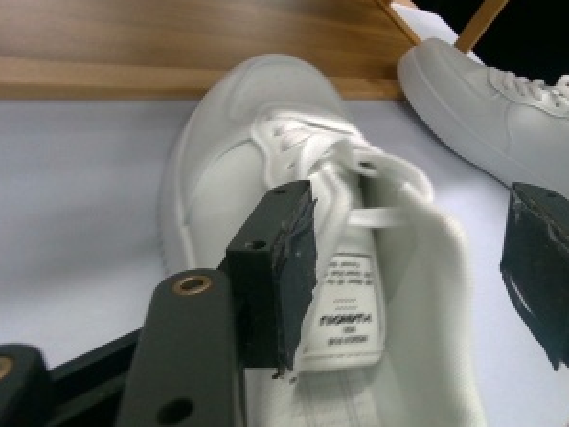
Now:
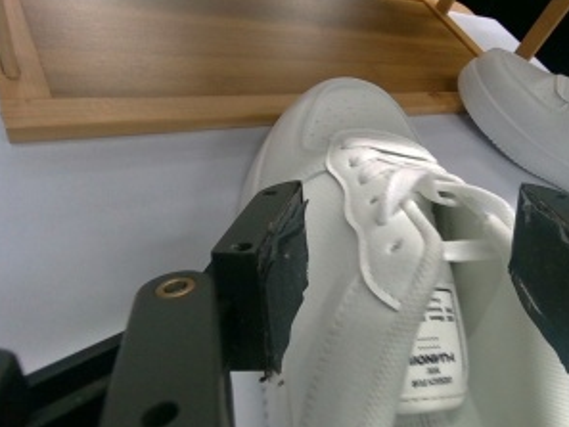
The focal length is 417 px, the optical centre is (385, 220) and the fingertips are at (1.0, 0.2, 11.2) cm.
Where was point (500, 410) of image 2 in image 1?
[413, 365]
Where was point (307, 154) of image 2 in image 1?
[233, 124]
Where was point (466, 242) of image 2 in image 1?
[383, 209]
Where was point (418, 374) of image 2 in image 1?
[334, 333]
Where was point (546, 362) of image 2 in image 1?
[452, 315]
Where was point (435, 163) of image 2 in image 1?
[360, 137]
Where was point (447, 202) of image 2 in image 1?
[368, 172]
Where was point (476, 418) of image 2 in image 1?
[392, 375]
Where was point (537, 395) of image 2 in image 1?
[444, 348]
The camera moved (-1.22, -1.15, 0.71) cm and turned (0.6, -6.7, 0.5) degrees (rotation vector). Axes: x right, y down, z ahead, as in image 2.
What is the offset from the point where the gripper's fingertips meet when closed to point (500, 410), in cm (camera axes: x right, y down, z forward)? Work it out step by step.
Match in image 1: (413, 365)
Lens distortion: small
With the camera's turn undone = (413, 365) rotated by (-0.6, 6.7, -0.5) degrees = (464, 372)
Disparity in y = 372 - 410 = -38 px
Pixels from centre = 372 - 220 = 152 px
Depth = (focal length * move down - pixels from centre * move ahead) / disparity = (417 * (-1.15) - 152 * 0.71) / (-38) = (-479.55 - 107.92) / (-38) = -587.47 / (-38) = 15.5 cm
Right of the camera = (x - centre x) * depth / focal length = (500 - 385) * 15.5 / 417 = 4.3 cm
Down from the camera = (y - centre y) * depth / focal length = (410 - 220) * 15.5 / 417 = 7.1 cm
Offset = (right, down, depth) - fingertips = (4.3, 7.1, 15.5) - (1.0, 0.2, 11.2) = (3.3, 6.9, 4.3) cm
Between the fingers? no
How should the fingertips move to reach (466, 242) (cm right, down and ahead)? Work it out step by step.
Match in image 1: (383, 209)
Lens distortion: small
With the camera's turn undone = (383, 209) rotated by (-0.6, 6.7, -0.5) degrees = (432, 213)
Disparity in x = 432 - 466 = -34 px
Pixels from centre = 432 - 385 = 47 px
Depth = (focal length * move right - pixels from centre * move ahead) / disparity = (417 * (-1.22) - 47 * 0.71) / (-34) = (-508.74 - 33.37) / (-34) = -542.11 / (-34) = 15.9 cm
Right of the camera = (x - centre x) * depth / focal length = (466 - 385) * 15.9 / 417 = 3.1 cm
Down from the camera = (y - centre y) * depth / focal length = (242 - 220) * 15.9 / 417 = 0.8 cm
Offset = (right, down, depth) - fingertips = (3.1, 0.8, 15.9) - (1.0, 0.2, 11.2) = (2.1, 0.6, 4.7) cm
Between the fingers? no
